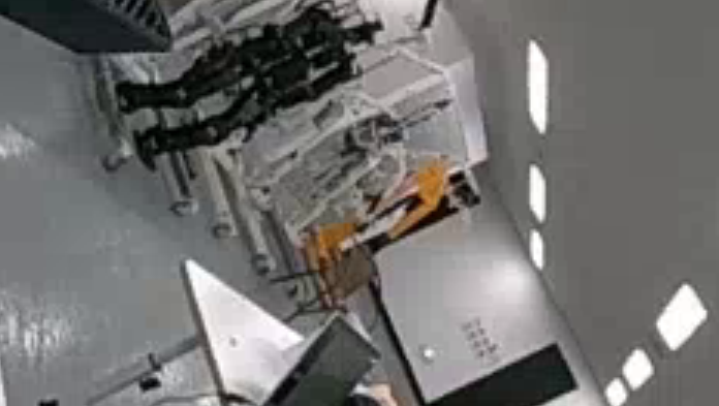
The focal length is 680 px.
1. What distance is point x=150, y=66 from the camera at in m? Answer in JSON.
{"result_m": 3.86}
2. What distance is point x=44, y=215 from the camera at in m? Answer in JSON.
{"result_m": 2.42}
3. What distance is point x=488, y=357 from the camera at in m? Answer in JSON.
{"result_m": 7.67}
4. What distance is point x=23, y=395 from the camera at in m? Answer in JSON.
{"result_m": 1.87}
